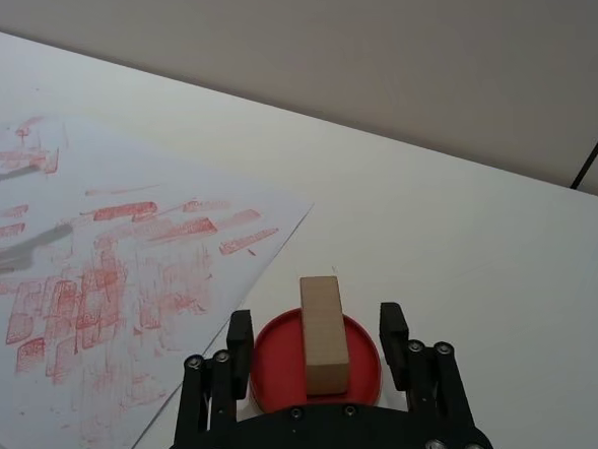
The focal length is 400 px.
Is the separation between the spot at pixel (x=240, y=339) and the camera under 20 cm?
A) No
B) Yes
B) Yes
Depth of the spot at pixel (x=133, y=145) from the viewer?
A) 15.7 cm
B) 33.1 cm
B) 33.1 cm
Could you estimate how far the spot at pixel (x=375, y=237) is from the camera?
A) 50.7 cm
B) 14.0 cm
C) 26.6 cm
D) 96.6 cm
C) 26.6 cm
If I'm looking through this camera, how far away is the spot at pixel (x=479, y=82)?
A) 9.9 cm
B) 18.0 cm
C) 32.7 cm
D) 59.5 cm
C) 32.7 cm
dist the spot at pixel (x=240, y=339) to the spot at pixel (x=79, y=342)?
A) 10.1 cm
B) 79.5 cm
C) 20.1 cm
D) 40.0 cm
A) 10.1 cm
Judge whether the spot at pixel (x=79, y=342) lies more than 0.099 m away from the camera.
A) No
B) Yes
B) Yes
